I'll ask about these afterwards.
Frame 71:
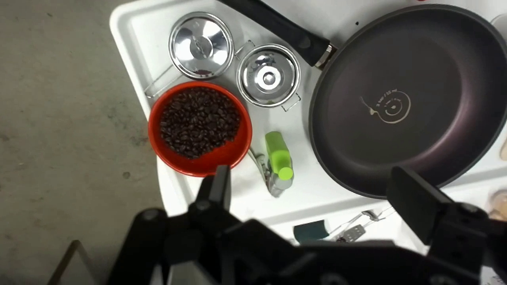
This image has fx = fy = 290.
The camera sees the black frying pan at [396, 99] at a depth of 50.0 cm.
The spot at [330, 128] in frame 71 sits 51.4 cm from the camera.
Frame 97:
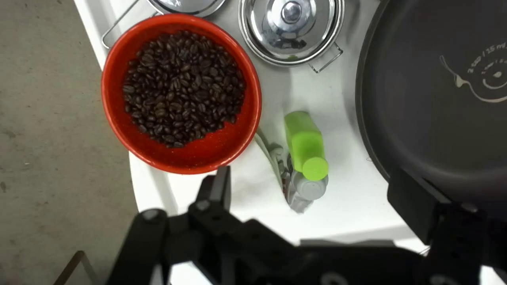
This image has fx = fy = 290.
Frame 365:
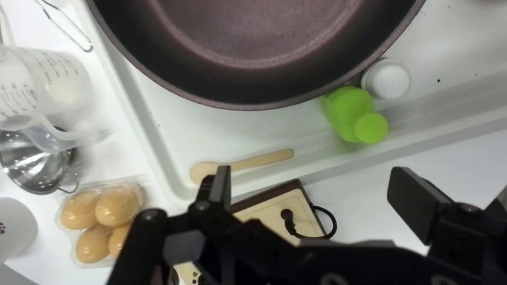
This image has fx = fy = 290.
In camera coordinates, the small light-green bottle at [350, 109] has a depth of 22.5 cm.
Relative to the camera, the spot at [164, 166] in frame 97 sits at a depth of 32.0 cm.
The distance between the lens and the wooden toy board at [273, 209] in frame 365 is 32.4 cm.
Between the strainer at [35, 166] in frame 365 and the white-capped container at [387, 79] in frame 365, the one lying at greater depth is the strainer.
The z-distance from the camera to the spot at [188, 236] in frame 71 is 11.0 cm.
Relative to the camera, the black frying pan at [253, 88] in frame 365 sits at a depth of 29.2 cm.
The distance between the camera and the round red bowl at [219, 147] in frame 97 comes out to 33.6 cm.
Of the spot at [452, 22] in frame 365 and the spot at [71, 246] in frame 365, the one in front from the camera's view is the spot at [452, 22] in frame 365.
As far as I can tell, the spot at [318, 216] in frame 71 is 58.6 cm from the camera.
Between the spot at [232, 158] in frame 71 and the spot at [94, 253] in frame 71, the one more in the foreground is the spot at [232, 158] in frame 71.
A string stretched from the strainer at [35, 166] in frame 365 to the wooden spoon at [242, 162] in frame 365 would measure 25.5 cm.
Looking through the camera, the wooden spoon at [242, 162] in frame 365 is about 34.3 cm away.
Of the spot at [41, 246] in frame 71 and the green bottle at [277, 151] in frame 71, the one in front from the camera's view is the green bottle at [277, 151] in frame 71.
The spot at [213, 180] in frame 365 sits 14.0 cm from the camera.
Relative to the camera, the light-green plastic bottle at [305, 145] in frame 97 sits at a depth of 25.3 cm.
